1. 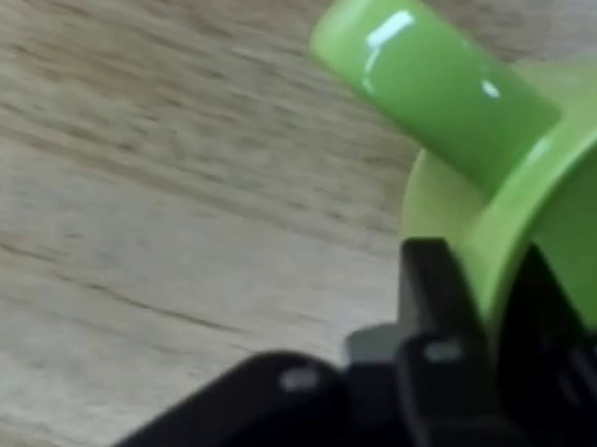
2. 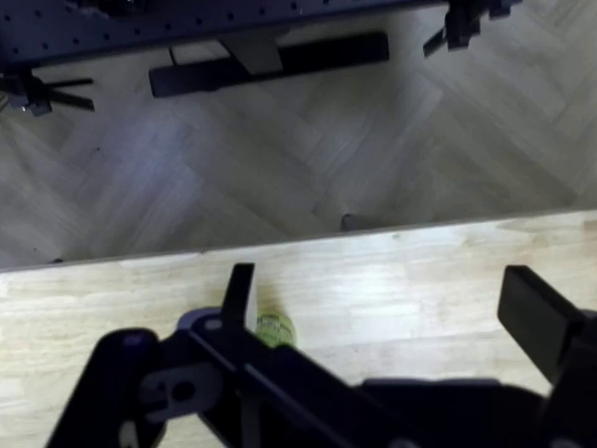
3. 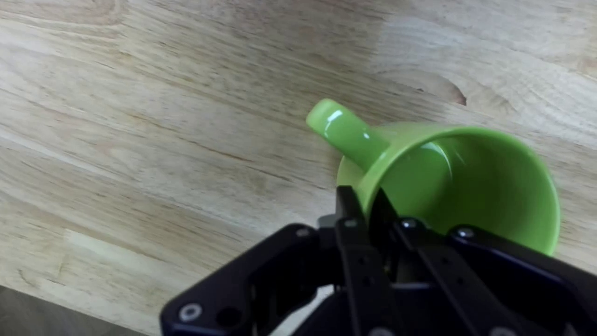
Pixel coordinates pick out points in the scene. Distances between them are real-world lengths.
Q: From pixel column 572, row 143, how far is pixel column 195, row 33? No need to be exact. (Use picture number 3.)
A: 0.31 m.
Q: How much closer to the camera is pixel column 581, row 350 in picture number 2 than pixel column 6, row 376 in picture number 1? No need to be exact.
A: 0.24 m.
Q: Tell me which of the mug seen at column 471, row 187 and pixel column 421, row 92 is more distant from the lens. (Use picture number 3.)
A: Pixel column 421, row 92.
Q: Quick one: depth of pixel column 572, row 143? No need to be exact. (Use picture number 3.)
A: 0.27 m.
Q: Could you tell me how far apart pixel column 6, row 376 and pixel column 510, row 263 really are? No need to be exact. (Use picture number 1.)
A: 0.23 m.
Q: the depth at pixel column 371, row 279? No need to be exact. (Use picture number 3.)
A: 0.09 m.
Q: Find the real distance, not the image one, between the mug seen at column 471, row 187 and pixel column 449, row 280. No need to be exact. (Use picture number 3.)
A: 0.13 m.
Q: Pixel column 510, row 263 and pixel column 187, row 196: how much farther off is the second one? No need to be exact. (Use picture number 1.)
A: 0.18 m.
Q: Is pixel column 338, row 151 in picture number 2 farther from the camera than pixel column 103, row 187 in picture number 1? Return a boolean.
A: True
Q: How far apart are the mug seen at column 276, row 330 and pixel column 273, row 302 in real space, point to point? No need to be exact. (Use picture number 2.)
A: 0.05 m.
